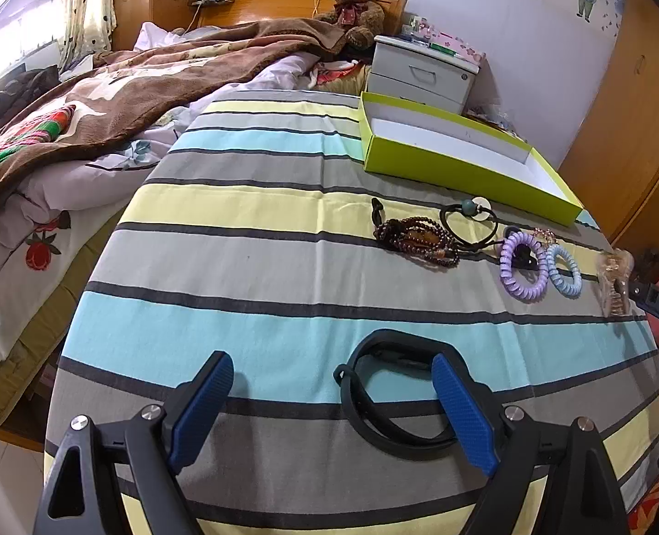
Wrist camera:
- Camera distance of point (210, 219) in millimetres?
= 174
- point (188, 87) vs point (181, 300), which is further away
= point (188, 87)
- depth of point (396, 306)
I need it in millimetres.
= 151
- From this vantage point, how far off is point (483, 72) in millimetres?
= 989
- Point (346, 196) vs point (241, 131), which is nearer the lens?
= point (346, 196)
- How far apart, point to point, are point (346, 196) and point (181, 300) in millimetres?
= 133
